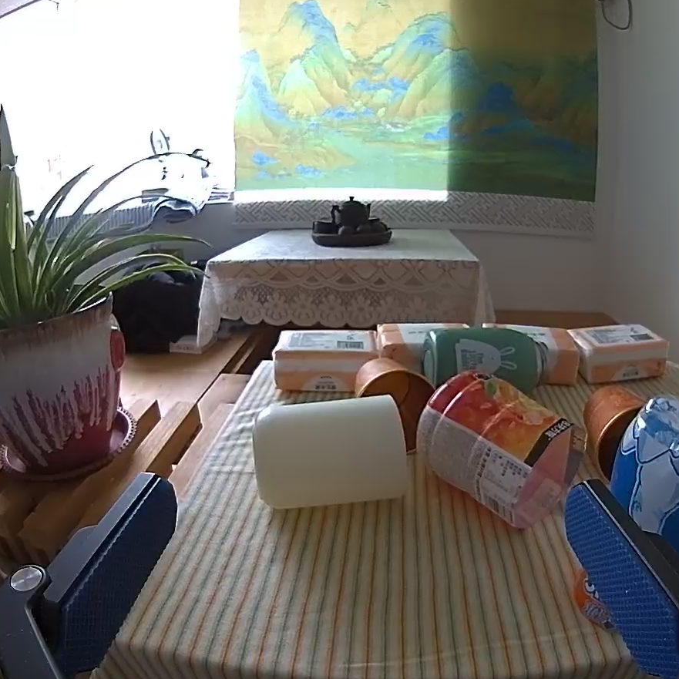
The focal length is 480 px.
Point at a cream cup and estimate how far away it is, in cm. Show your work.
Position in the image: (327, 462)
Endpoints: (253, 458), (405, 447)
Size in the image = √((405 - 253)² + (458 - 447)²) = 152 px
Actual size ≈ 9.9 cm
Depth = focal length × actual size / size in the image = 480 × 9.9 / 152 = 31.3 cm
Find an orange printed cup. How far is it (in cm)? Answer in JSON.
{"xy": [498, 459], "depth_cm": 28.3}
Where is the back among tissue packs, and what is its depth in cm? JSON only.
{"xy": [322, 354], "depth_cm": 49.6}
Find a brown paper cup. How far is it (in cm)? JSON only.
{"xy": [393, 380], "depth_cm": 38.6}
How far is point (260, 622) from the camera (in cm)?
22.3
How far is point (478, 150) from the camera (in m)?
1.735
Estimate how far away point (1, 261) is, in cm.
28.4
